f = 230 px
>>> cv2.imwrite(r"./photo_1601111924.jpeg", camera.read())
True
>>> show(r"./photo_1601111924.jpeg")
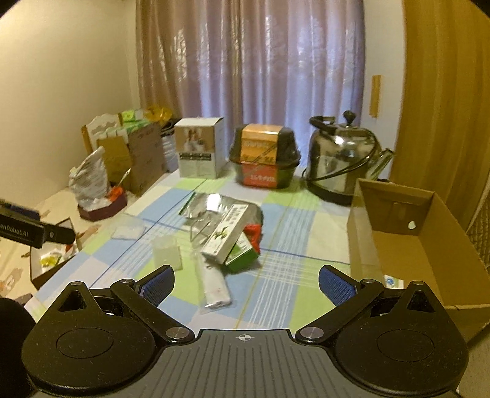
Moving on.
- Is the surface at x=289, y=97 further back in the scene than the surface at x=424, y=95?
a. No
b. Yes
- b. Yes
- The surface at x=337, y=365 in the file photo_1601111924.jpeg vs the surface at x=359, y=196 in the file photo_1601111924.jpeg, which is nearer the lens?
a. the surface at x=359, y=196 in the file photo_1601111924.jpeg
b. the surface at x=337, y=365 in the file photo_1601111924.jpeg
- b. the surface at x=337, y=365 in the file photo_1601111924.jpeg
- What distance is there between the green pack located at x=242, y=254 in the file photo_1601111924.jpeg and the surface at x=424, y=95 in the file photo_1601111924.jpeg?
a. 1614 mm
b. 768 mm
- b. 768 mm
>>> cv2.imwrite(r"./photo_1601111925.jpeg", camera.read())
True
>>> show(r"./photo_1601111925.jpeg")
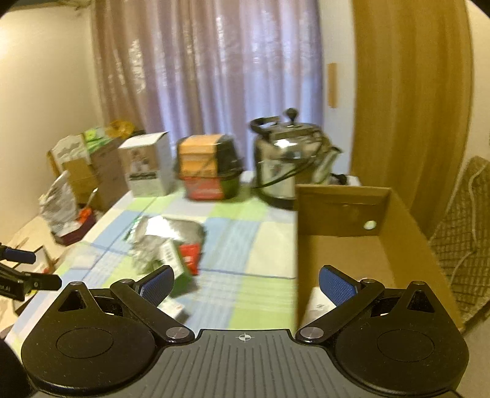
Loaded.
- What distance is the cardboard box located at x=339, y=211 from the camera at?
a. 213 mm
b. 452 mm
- b. 452 mm
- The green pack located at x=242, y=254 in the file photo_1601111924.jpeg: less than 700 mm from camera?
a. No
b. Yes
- b. Yes
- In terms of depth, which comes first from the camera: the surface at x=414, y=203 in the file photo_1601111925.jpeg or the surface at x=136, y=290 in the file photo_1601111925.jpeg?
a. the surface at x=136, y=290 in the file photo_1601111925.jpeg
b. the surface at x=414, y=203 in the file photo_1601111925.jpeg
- a. the surface at x=136, y=290 in the file photo_1601111925.jpeg
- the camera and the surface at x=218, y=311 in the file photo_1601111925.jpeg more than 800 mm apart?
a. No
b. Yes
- a. No
